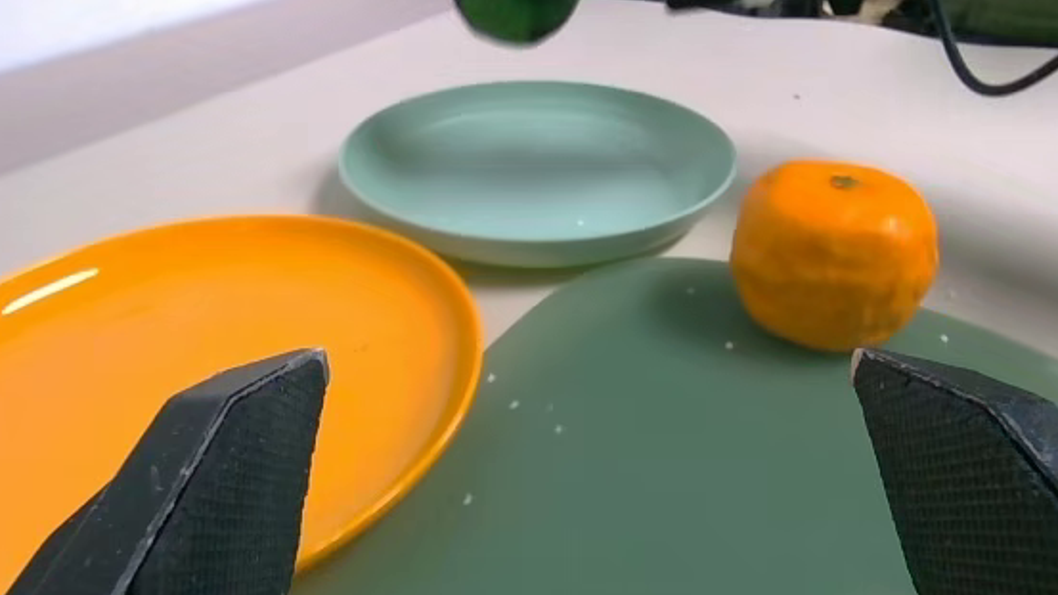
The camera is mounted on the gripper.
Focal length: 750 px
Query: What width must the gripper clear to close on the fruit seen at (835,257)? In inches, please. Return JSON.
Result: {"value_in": 2.6}
